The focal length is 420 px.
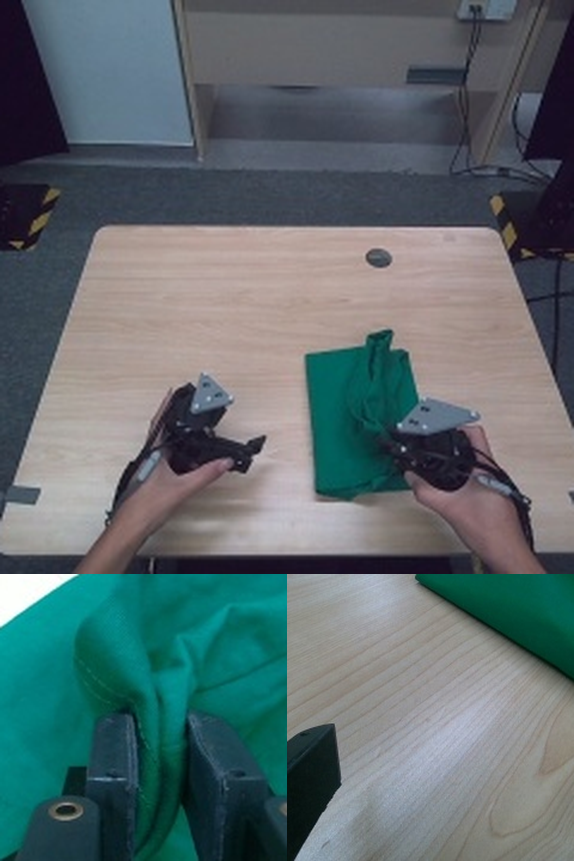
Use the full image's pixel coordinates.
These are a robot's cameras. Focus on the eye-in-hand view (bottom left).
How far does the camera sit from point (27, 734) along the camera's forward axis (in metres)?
0.171

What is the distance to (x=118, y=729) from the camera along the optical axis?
10.0 centimetres

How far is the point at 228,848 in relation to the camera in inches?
3.06

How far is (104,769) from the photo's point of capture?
80 mm

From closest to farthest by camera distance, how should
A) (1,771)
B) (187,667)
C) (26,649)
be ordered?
(187,667)
(1,771)
(26,649)

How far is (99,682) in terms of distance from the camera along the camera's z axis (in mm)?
126

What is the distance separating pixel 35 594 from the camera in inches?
8.29

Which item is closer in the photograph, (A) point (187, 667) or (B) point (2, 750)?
(A) point (187, 667)

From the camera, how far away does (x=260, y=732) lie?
0.177 meters

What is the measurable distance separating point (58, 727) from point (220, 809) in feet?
0.362

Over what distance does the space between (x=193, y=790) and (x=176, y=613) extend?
9.2cm

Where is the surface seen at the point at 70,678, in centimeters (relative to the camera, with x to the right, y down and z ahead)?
(-3.3, -1.7, 18.5)

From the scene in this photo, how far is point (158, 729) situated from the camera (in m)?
0.104

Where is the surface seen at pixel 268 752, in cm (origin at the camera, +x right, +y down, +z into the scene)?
(5.2, 1.4, 17.7)

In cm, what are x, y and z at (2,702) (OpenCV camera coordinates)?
(-6.0, -0.7, 17.6)

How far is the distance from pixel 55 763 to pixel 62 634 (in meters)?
0.065

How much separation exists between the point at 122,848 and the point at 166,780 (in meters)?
0.024

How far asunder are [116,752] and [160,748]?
0.016m

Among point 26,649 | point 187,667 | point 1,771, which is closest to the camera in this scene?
point 187,667

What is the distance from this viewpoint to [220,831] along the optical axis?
0.077 meters

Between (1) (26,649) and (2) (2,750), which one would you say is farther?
(1) (26,649)

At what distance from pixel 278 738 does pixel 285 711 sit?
1.2 centimetres

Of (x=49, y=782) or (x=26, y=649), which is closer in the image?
(x=49, y=782)
